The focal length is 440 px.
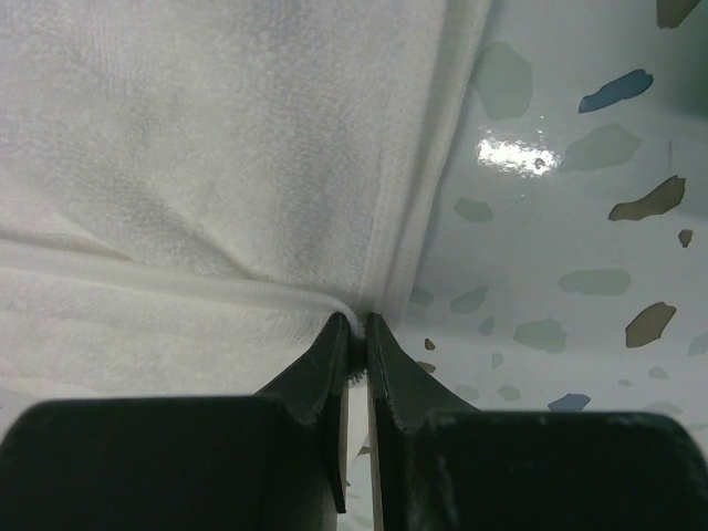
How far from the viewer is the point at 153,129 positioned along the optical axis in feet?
0.397

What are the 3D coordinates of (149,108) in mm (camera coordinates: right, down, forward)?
(-58, -45, 117)

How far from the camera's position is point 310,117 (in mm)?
114

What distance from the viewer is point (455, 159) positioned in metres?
0.117

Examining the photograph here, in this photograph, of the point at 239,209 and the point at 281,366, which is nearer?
the point at 239,209

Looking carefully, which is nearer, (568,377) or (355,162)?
(355,162)

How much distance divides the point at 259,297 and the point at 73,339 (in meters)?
0.083

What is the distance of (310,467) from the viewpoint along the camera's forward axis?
5.3 cm

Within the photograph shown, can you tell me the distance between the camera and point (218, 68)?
0.110 metres

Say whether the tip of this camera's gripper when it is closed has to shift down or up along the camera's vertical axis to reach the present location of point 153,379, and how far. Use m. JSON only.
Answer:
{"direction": "down", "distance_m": 0.026}

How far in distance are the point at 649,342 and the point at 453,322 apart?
0.221 ft

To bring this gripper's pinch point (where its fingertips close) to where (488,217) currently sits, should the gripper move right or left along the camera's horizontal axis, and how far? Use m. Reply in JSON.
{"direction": "right", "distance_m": 0.038}

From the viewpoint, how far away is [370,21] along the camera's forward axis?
0.100 m

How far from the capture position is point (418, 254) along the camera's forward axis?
5.34 inches

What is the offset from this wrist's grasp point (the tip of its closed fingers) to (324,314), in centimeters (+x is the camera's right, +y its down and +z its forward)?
(-1.2, -0.3, 0.1)

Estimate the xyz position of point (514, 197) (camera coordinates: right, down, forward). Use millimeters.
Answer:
(43, -21, 122)

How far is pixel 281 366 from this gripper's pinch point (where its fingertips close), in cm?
4.1

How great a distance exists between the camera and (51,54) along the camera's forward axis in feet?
0.365

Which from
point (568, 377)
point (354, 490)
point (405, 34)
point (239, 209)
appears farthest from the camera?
point (354, 490)

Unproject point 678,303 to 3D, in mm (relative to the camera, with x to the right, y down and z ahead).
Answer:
(101, 10, 137)

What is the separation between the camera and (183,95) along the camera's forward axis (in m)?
0.115

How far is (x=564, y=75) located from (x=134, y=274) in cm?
14.4

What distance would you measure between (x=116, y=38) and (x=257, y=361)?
11.3cm

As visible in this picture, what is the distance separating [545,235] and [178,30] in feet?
0.368

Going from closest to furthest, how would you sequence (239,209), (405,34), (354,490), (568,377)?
1. (405,34)
2. (239,209)
3. (568,377)
4. (354,490)

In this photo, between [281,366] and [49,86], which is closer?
[49,86]
